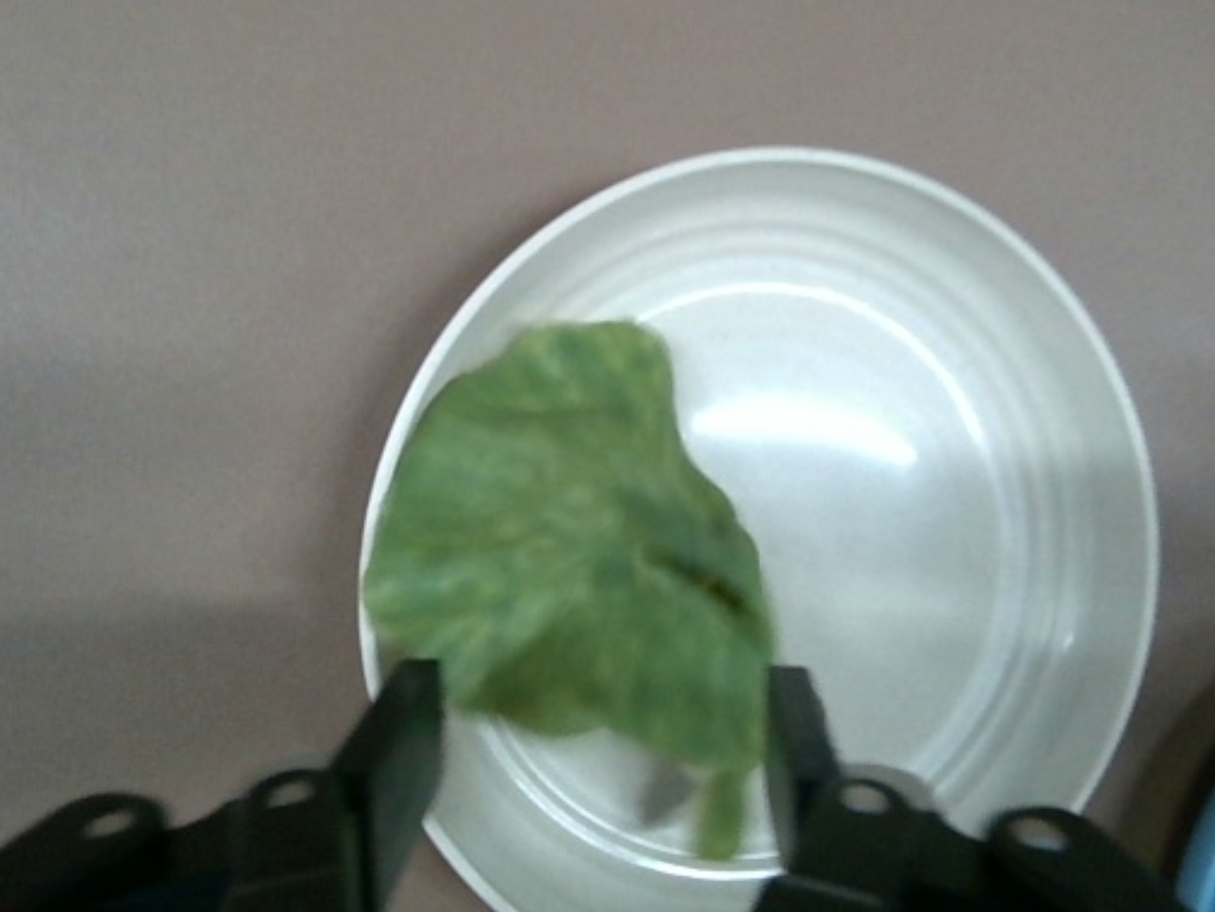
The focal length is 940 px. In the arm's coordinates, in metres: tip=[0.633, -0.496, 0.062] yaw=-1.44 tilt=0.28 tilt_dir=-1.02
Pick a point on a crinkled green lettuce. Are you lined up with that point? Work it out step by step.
Crinkled green lettuce: at (567, 565)
Spot straight below the gripper: (574, 689)
Gap right in the image ≈ -0.001 m
Gap up in the image ≈ 0.026 m
Image right, in the arm's axes = (cos(yaw), sin(yaw)) = (cos(-1.44), sin(-1.44)) = (0.130, -0.991)
Image up, in the arm's axes = (-sin(yaw), cos(yaw)) = (0.991, 0.130)
Move = gap right × image right + gap up × image up = -0.001 × (0.130, -0.991) + 0.026 × (0.991, 0.130) = (0.026, 0.004) m
Goal = tip + move = (0.633, -0.496) + (0.026, 0.004) = (0.659, -0.492) m
Length of the move = √(0.026² + 0.004²) = 0.026 m
Lined up (within 0.02 m)? 0.026 ≥ 0.02, so no
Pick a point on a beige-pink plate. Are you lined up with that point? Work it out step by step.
Beige-pink plate: at (967, 495)
Spot straight below the gripper: (574, 689)
Gap right in the image ≈ 0.109 m
Gap up in the image ≈ 0.033 m
Image right, in the arm's axes = (cos(yaw), sin(yaw)) = (cos(-1.44), sin(-1.44)) = (0.130, -0.991)
Image up, in the arm's axes = (-sin(yaw), cos(yaw)) = (0.991, 0.130)
Move = gap right × image right + gap up × image up = 0.109 × (0.130, -0.991) + 0.033 × (0.991, 0.130) = (0.047, -0.104) m
Goal = tip + move = (0.633, -0.496) + (0.047, -0.104) = (0.680, -0.600) m
Length of the move = √(0.047² + (-0.104)²) = 0.114 m
Lined up (within 0.02 m)? 0.114 ≥ 0.02, so no
